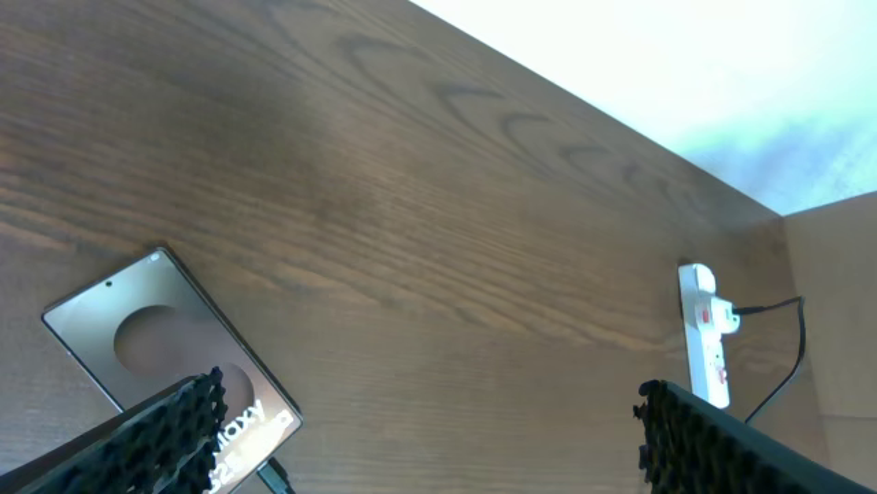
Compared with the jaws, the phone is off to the left.
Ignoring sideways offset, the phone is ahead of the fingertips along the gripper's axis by 16.4 cm.
